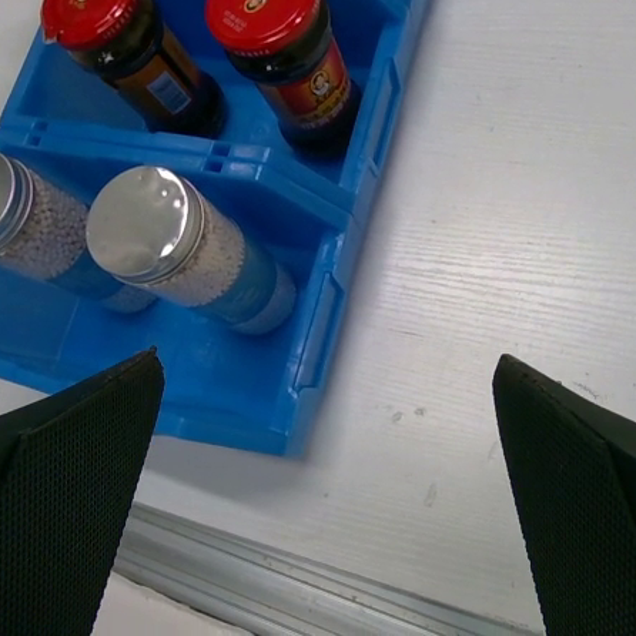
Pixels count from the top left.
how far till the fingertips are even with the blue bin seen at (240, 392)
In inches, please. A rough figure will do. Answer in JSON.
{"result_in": 5}

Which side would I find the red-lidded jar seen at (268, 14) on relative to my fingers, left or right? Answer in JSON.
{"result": "left"}

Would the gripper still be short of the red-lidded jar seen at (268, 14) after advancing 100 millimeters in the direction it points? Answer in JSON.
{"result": true}

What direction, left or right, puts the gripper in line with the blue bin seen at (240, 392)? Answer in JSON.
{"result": "left"}

